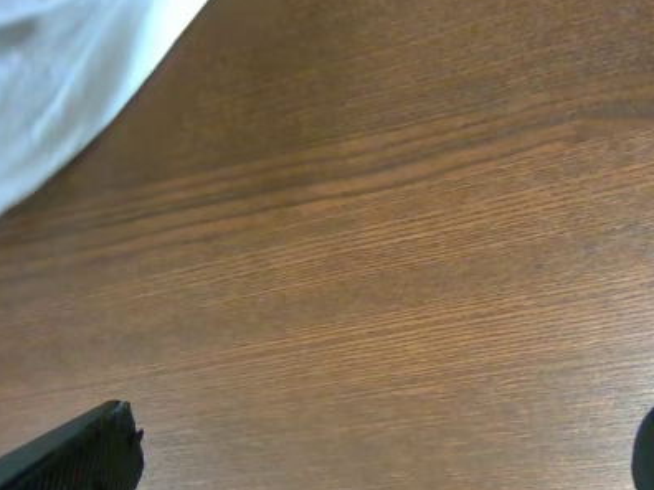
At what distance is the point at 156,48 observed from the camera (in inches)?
12.16

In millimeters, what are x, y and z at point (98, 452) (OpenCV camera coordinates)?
(-35, 32, 87)

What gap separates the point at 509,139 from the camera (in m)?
0.25

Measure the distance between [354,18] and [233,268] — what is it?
0.480ft

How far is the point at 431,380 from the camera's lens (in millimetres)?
267

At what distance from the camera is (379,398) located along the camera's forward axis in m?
0.28

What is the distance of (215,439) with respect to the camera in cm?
30.4

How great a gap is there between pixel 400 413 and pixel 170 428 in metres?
0.13

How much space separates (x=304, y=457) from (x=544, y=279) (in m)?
0.16

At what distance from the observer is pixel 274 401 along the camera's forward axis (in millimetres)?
293

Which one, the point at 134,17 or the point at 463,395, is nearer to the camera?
the point at 463,395

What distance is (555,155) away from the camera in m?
0.25

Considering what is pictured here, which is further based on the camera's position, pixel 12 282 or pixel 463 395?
pixel 12 282

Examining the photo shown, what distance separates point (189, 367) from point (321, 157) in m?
0.14

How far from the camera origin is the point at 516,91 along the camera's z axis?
251mm

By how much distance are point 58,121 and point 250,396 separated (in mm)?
195

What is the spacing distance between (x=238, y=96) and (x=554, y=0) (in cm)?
16.8

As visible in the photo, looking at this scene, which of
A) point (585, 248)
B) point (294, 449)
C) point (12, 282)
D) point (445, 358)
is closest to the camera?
point (585, 248)

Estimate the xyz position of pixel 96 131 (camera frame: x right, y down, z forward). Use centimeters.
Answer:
(-13.2, -6.6, 32.3)

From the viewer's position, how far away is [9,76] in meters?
0.34

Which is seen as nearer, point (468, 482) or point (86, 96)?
point (468, 482)

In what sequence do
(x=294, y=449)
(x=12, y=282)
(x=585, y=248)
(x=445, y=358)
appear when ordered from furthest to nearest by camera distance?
(x=12, y=282) > (x=294, y=449) > (x=445, y=358) > (x=585, y=248)

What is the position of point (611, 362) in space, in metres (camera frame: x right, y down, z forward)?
(0.135, 0.056, 0.240)
